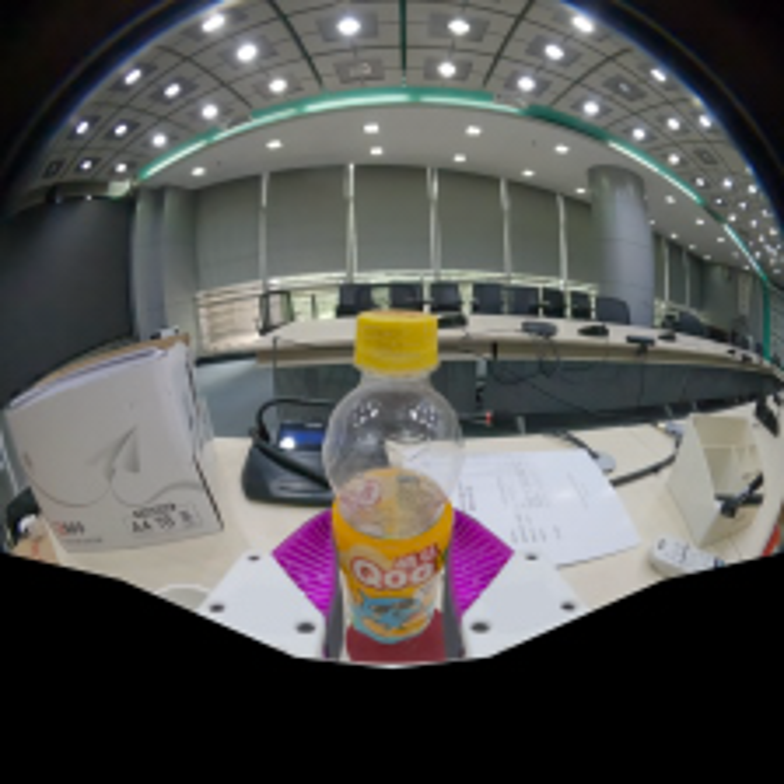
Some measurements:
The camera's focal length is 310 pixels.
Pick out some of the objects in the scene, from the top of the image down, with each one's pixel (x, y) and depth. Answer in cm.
black office chair: [484, 295]; 447.3 cm
black office chair: [442, 295]; 456.2 cm
black office chair: [400, 295]; 423.1 cm
black office chair: [519, 299]; 471.6 cm
black office chair: [355, 299]; 415.0 cm
black office chair: [579, 302]; 510.6 cm
black office chair: [551, 302]; 489.8 cm
black office chair: [607, 309]; 259.4 cm
black office chair: [274, 309]; 441.9 cm
white paper sheet: [561, 505]; 31.5 cm

